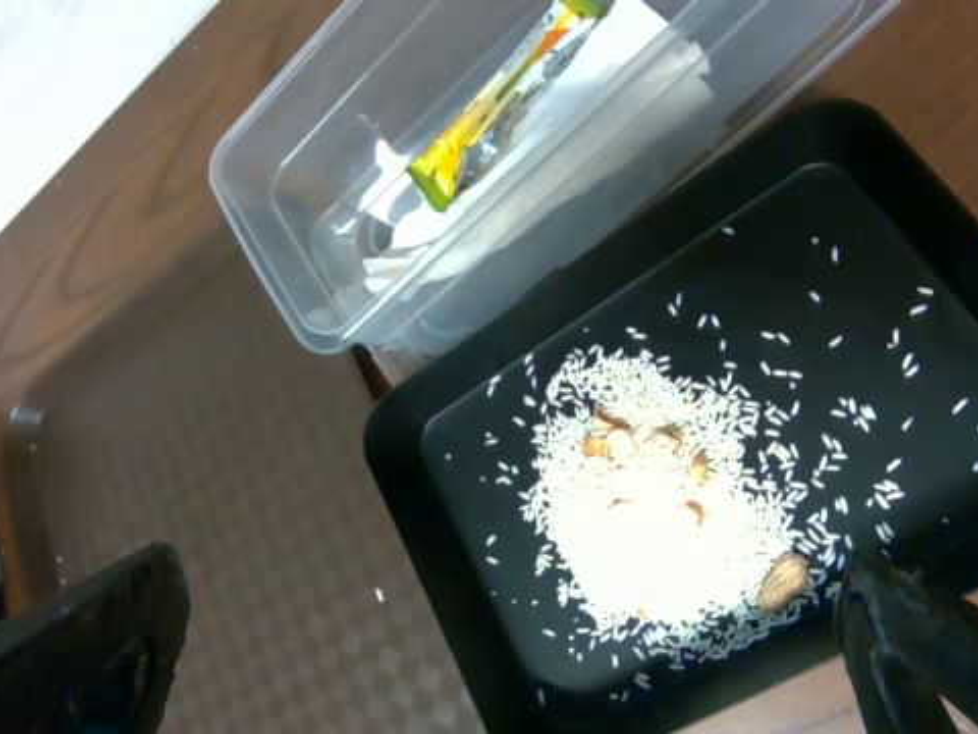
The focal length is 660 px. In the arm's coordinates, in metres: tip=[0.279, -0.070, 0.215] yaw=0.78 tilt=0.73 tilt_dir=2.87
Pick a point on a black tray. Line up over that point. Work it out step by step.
Black tray: at (838, 184)
Going straight down, the gripper lands at: (706, 531)
Gap right in the picture ≈ 0.066 m
Gap up in the picture ≈ 0.155 m
Picture right, in the arm's axes = (cos(yaw), sin(yaw)) = (cos(0.78), sin(0.78)) = (0.711, 0.703)
Picture up, in the arm's axes = (-sin(yaw), cos(yaw)) = (-0.703, 0.711)
Move = gap right · picture right + gap up · picture up = 0.066 · (0.711, 0.703) + 0.155 · (-0.703, 0.711) = (-0.062, 0.157) m
Target = tip + move = (0.279, -0.070) + (-0.062, 0.157) = (0.217, 0.087) m
Length of the move = √((-0.062)² + 0.157²) = 0.169 m
Lined up to begin with (within 0.02 m)? 0.169 ≥ 0.02, so no
